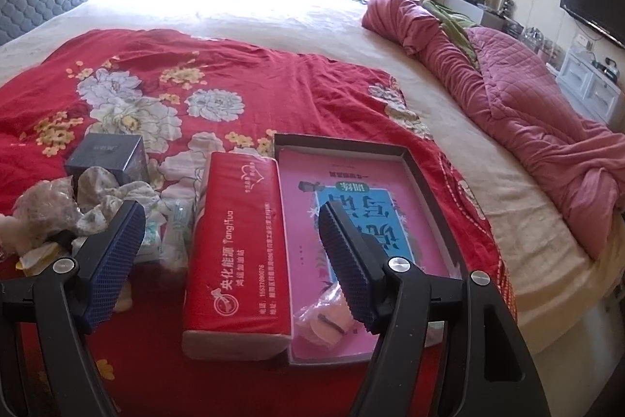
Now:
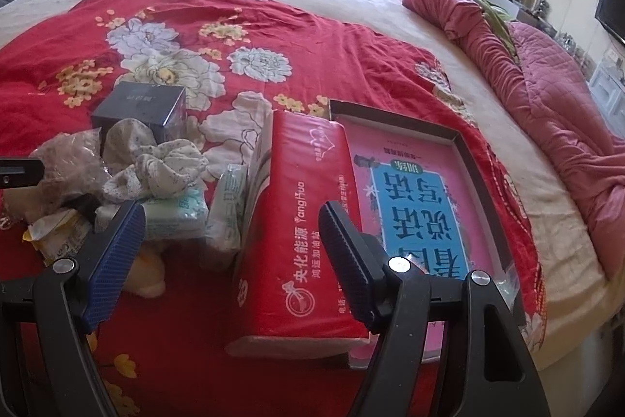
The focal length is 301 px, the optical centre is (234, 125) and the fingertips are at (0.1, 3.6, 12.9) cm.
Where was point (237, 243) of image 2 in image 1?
[185, 263]
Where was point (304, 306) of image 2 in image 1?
[229, 308]
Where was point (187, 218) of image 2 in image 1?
[142, 245]
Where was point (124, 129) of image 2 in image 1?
[91, 175]
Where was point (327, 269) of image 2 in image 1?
[250, 279]
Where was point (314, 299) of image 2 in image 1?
[237, 302]
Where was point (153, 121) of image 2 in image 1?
[114, 168]
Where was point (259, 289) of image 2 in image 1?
[193, 295]
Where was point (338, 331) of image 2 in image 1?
[259, 328]
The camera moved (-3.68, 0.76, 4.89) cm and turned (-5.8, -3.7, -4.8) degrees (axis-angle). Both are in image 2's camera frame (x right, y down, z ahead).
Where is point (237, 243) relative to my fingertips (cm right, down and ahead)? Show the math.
In image 1: (185, 263)
Lens distortion: too large to triangulate
Estimated depth: about 19.8 cm
Right of the camera: about 0.2 cm
Down from the camera: about 8.2 cm
Offset = (right, down, depth) - fingertips = (0.2, 8.2, 19.8) - (0.1, 3.6, 12.9) = (0.1, 4.6, 6.9) cm
Between the fingers? no
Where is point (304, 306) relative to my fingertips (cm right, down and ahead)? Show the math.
In image 1: (229, 308)
Lens distortion: too large to triangulate
Estimated depth: about 13.0 cm
Right of the camera: about 3.5 cm
Down from the camera: about 9.2 cm
Offset = (right, down, depth) - fingertips = (3.5, 9.2, 13.0) - (0.1, 3.6, 12.9) = (3.4, 5.6, 0.1) cm
Between the fingers? no
